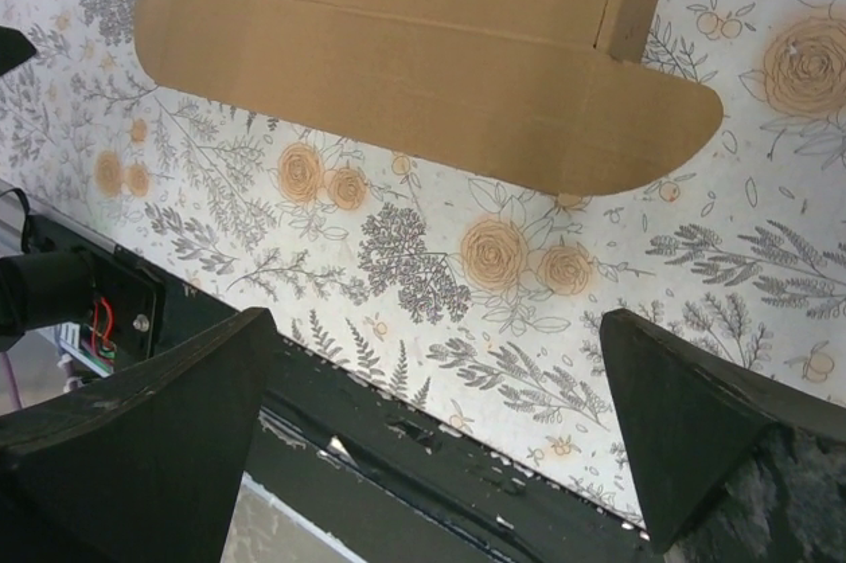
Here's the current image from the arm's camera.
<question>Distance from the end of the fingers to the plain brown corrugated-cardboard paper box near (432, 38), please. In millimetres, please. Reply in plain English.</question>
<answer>Something like 155 mm.</answer>
